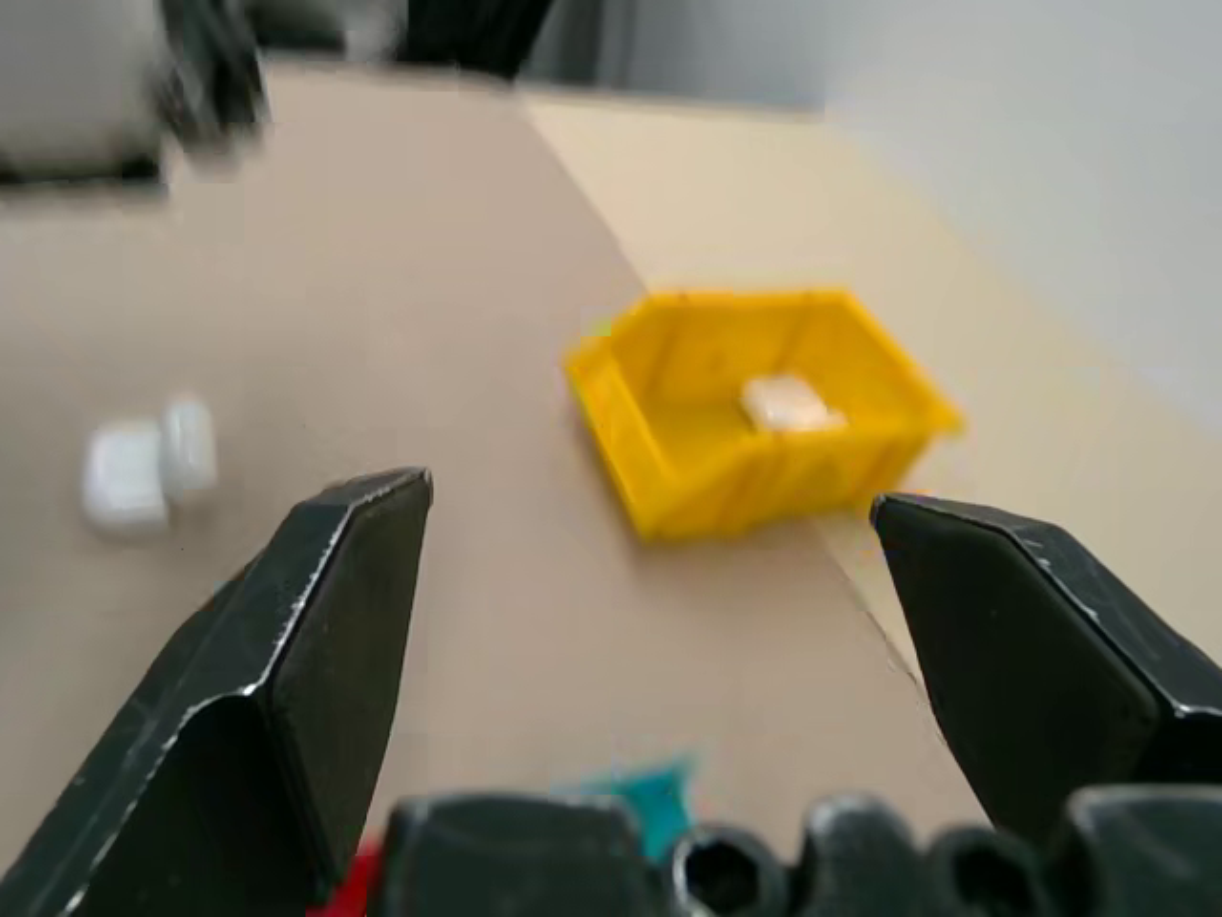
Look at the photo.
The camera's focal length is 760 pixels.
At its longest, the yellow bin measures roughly 17.8 cm.
